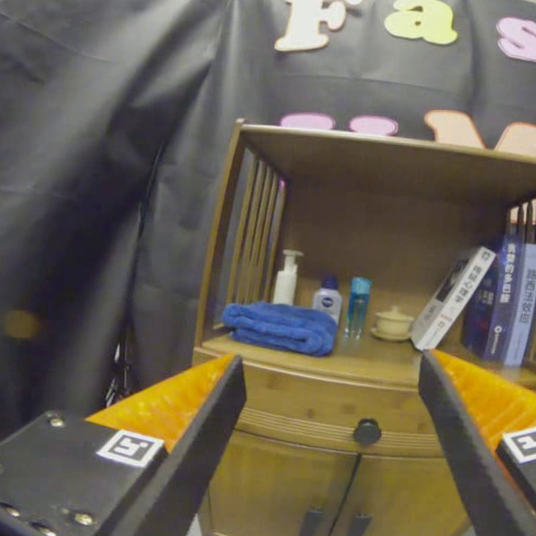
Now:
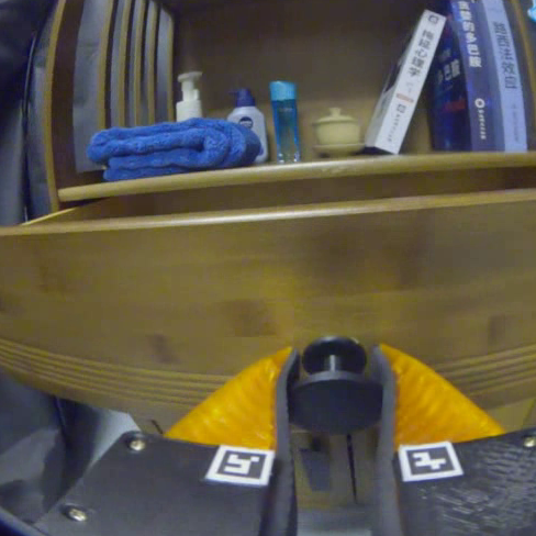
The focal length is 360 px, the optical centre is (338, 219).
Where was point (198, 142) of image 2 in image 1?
[303, 338]
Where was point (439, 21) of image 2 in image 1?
[490, 257]
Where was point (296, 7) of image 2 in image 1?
[387, 202]
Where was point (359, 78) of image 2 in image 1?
[419, 277]
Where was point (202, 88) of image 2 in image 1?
[300, 264]
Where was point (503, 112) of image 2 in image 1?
[511, 338]
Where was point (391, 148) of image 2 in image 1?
[428, 348]
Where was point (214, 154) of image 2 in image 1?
[312, 348]
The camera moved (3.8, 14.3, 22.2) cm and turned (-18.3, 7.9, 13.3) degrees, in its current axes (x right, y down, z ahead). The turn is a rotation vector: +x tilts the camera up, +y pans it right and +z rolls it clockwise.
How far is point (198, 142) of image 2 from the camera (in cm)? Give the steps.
In image 1: (303, 338)
Lens distortion: too large to triangulate
Estimated depth ≈ 32.9 cm
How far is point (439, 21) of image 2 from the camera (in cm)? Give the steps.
In image 1: (490, 257)
Lens distortion: too large to triangulate
Estimated depth ≈ 43.1 cm
